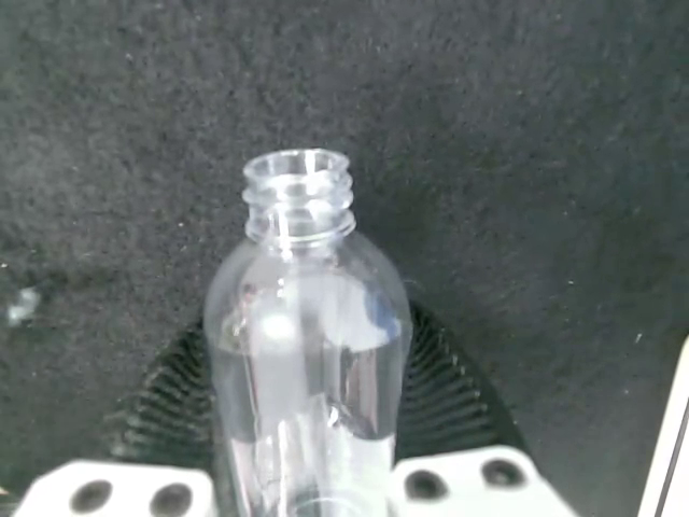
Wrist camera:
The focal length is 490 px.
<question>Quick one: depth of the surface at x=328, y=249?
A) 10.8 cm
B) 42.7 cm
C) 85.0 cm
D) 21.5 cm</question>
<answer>A) 10.8 cm</answer>
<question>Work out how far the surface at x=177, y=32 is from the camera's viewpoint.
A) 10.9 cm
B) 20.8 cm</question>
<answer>A) 10.9 cm</answer>
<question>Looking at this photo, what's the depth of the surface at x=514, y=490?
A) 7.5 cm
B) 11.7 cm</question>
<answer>A) 7.5 cm</answer>
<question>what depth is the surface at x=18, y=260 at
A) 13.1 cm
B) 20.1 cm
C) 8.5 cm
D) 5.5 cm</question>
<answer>A) 13.1 cm</answer>
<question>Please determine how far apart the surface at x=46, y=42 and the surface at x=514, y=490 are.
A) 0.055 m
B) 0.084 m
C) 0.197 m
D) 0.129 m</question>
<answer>D) 0.129 m</answer>
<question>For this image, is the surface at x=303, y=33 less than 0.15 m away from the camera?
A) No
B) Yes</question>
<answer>B) Yes</answer>
